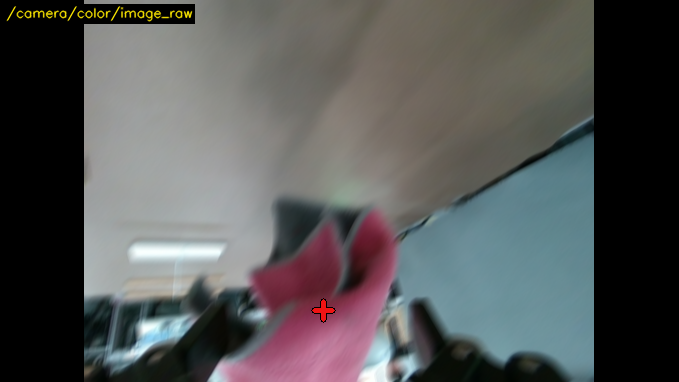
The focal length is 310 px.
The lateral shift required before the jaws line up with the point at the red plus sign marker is 0.2 cm right.
